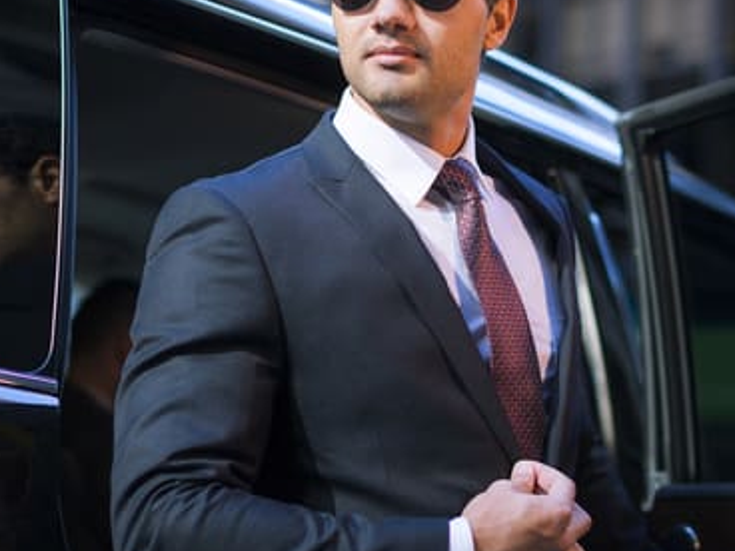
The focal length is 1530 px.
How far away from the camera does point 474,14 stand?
1.88m

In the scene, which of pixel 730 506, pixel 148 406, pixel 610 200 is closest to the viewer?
pixel 148 406

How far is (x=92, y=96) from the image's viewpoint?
364cm

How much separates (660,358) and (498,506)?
1566 mm

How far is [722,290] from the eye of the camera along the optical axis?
146 inches

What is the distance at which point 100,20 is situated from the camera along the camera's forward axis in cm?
215

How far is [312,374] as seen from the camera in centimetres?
168

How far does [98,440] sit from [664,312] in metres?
1.15

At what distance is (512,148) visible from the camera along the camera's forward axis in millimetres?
2996

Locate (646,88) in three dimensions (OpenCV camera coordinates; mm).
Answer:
(4619, -3095, 25348)

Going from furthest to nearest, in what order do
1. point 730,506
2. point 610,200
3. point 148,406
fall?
point 610,200 → point 730,506 → point 148,406

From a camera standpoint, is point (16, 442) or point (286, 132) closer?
point (16, 442)

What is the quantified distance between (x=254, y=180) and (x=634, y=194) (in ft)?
4.70

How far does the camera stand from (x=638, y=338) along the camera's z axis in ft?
11.4

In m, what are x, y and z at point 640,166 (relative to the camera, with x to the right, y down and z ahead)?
(0.54, -0.22, 3.04)

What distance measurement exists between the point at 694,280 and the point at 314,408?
7.08 feet

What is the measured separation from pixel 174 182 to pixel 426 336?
254 cm

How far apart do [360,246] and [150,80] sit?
185 cm

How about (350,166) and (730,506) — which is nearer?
(350,166)

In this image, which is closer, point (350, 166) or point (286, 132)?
point (350, 166)

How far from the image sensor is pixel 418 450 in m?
1.69

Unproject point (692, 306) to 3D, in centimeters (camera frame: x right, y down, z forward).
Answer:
(66, 6, 311)

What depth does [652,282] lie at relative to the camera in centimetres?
306
